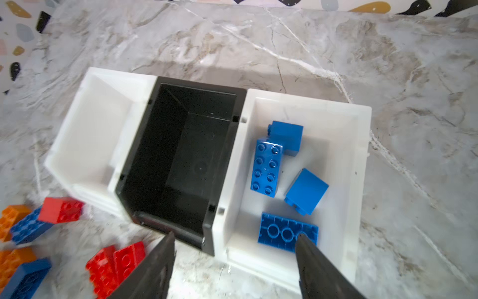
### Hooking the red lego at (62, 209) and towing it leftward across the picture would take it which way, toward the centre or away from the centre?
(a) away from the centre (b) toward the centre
a

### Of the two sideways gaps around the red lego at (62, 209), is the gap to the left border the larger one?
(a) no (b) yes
a

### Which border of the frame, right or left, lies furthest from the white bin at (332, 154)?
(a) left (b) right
a

